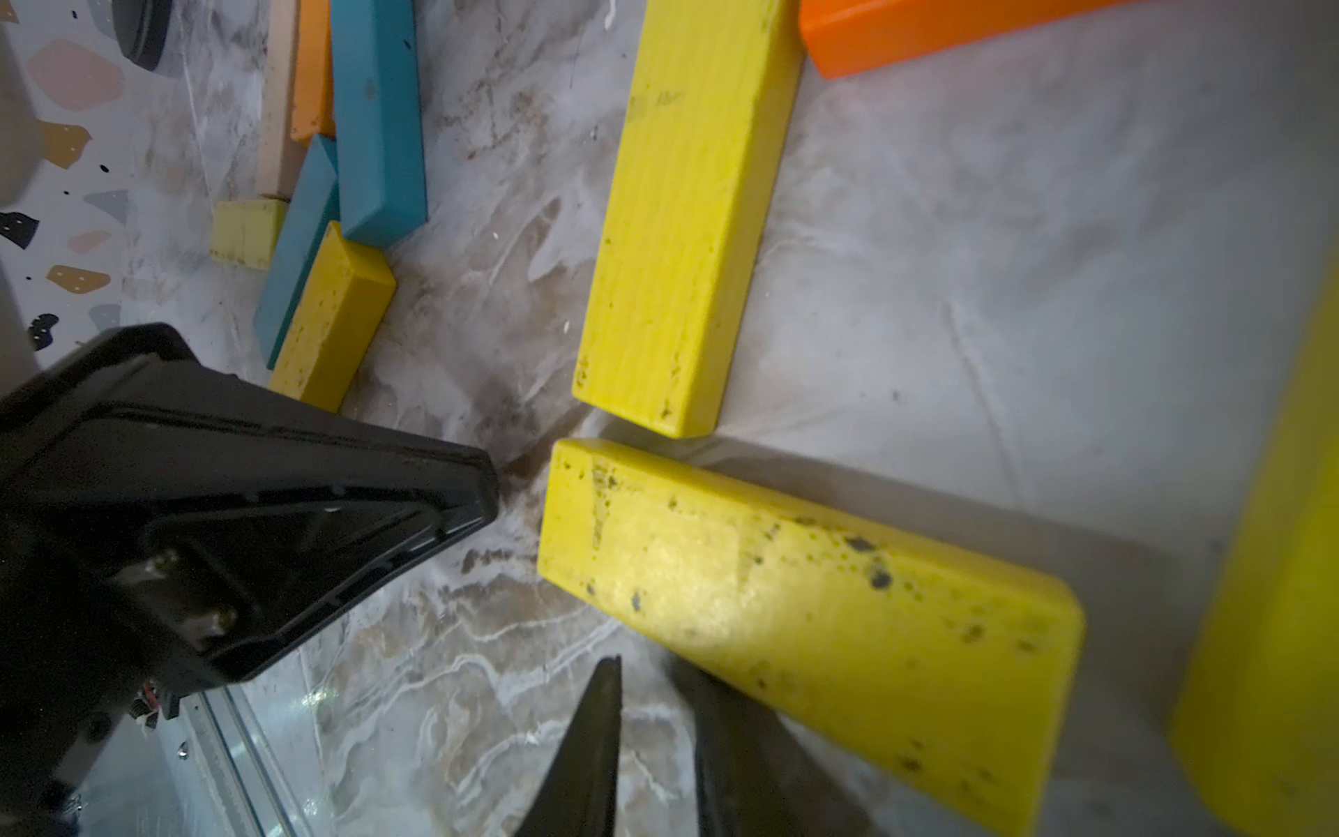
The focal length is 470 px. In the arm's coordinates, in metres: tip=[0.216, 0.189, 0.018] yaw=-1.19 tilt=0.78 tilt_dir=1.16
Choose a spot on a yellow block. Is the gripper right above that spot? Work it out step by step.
Yellow block: pixel (909, 643)
Going straight down, the gripper lands at: (679, 671)
Error right in the picture ≈ 0.046 m
Error up in the picture ≈ 0.021 m
Picture right, in the arm's axes = (cos(yaw), sin(yaw)) = (cos(-1.19), sin(-1.19)) = (0.372, -0.928)
Picture up, in the arm's axes = (-sin(yaw), cos(yaw)) = (0.928, 0.372)
Move = error right × picture right + error up × picture up = 0.046 × (0.372, -0.928) + 0.021 × (0.928, 0.372) = (0.037, -0.035) m
New position = tip + move = (0.216, 0.189) + (0.037, -0.035) = (0.253, 0.154) m
Distance to move = √(0.037² + (-0.035)²) = 0.051 m
Lined up (within 0.02 m)? 0.051 ≥ 0.02, so no
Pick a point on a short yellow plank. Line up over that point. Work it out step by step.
Short yellow plank: pixel (351, 283)
Going straight down, the gripper lands at: (679, 671)
Error right in the picture ≈ -0.119 m
Error up in the picture ≈ 0.095 m
Picture right, in the arm's axes = (cos(yaw), sin(yaw)) = (cos(-1.19), sin(-1.19)) = (0.372, -0.928)
Picture up, in the arm's axes = (-sin(yaw), cos(yaw)) = (0.928, 0.372)
Move = error right × picture right + error up × picture up = -0.119 × (0.372, -0.928) + 0.095 × (0.928, 0.372) = (0.044, 0.146) m
New position = tip + move = (0.216, 0.189) + (0.044, 0.146) = (0.260, 0.335) m
Distance to move = √(0.044² + 0.146²) = 0.152 m
Lined up to begin with (within 0.02 m)? 0.152 ≥ 0.02, so no
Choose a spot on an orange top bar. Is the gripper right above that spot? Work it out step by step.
Orange top bar: pixel (862, 36)
Going straight down, the gripper lands at: (679, 671)
Error right in the picture ≈ 0.041 m
Error up in the picture ≈ 0.104 m
Picture right, in the arm's axes = (cos(yaw), sin(yaw)) = (cos(-1.19), sin(-1.19)) = (0.372, -0.928)
Picture up, in the arm's axes = (-sin(yaw), cos(yaw)) = (0.928, 0.372)
Move = error right × picture right + error up × picture up = 0.041 × (0.372, -0.928) + 0.104 × (0.928, 0.372) = (0.112, 0.001) m
New position = tip + move = (0.216, 0.189) + (0.112, 0.001) = (0.328, 0.190) m
Distance to move = √(0.112² + 0.001²) = 0.112 m
Lined up (within 0.02 m)? 0.112 ≥ 0.02, so no
